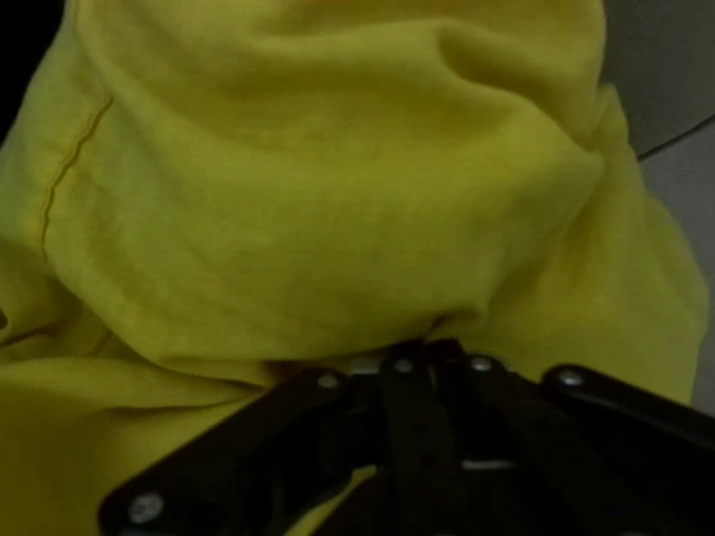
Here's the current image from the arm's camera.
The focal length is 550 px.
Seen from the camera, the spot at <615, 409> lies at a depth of 11.4 cm.
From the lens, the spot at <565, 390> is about 12.0 cm away.
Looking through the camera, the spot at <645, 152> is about 40.9 cm away.
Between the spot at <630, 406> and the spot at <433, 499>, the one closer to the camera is the spot at <433, 499>.
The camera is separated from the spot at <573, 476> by 8.6 cm.
